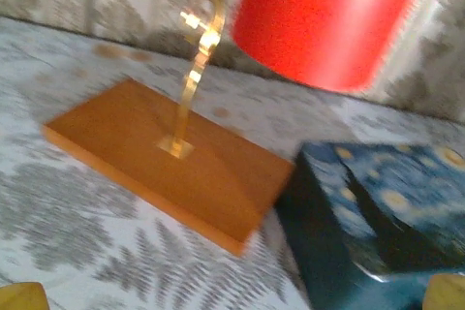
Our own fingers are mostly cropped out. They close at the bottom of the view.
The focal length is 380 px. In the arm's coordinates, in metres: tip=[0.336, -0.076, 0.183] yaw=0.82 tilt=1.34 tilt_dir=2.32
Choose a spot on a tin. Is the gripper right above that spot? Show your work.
Tin: at (409, 227)
Spot straight below the gripper: below the picture
Offset right in the picture ≈ 0.154 m
Offset up in the picture ≈ 0.126 m
Picture right, in the arm's axes = (cos(yaw), sin(yaw)) = (cos(0.82), sin(0.82)) = (0.682, 0.731)
Picture up, in the arm's axes = (-sin(yaw), cos(yaw)) = (-0.731, 0.682)
Move = offset right × picture right + offset up × picture up = 0.154 × (0.682, 0.731) + 0.126 × (-0.731, 0.682) = (0.013, 0.199) m
New position = tip + move = (0.336, -0.076) + (0.013, 0.199) = (0.349, 0.123) m
Length of the move = √(0.013² + 0.199²) = 0.199 m
Lined up (within 0.02 m)? 0.199 ≥ 0.02, so no
